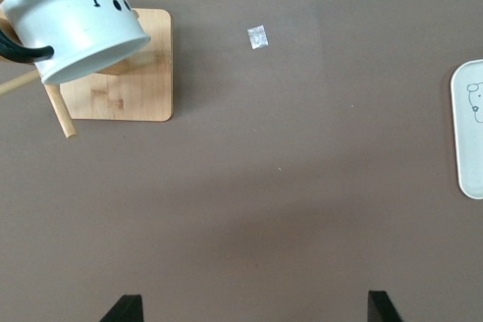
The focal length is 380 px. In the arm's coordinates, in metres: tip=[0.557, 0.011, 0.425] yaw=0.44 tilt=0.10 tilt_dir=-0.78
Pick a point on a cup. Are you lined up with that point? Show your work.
Cup: at (70, 13)
Where the gripper would land: (266, 148)
Gap right in the picture ~ -0.132 m
Gap up in the picture ~ 0.146 m
Picture right, in the arm's axes = (cos(yaw), sin(yaw)) = (cos(0.44), sin(0.44)) = (0.905, 0.426)
Picture up, in the arm's axes = (-sin(yaw), cos(yaw)) = (-0.426, 0.905)
Move = gap right * picture right + gap up * picture up = -0.132 * (0.905, 0.426) + 0.146 * (-0.426, 0.905) = (-0.182, 0.076) m
Target = tip + move = (0.557, 0.011) + (-0.182, 0.076) = (0.375, 0.087) m
Length of the move = sqrt((-0.182)**2 + 0.076**2) = 0.197 m
Lined up (within 0.02 m)? 0.197 >= 0.02, so no
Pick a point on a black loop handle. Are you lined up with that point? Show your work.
Black loop handle: at (37, 55)
Where the gripper would land: (266, 148)
Gap right in the picture ~ -0.154 m
Gap up in the picture ~ 0.118 m
Picture right, in the arm's axes = (cos(yaw), sin(yaw)) = (cos(0.44), sin(0.44)) = (0.905, 0.426)
Picture up, in the arm's axes = (-sin(yaw), cos(yaw)) = (-0.426, 0.905)
Move = gap right * picture right + gap up * picture up = -0.154 * (0.905, 0.426) + 0.118 * (-0.426, 0.905) = (-0.190, 0.041) m
Target = tip + move = (0.557, 0.011) + (-0.190, 0.041) = (0.367, 0.052) m
Length of the move = sqrt((-0.190)**2 + 0.041**2) = 0.194 m
Lined up (within 0.02 m)? 0.194 >= 0.02, so no
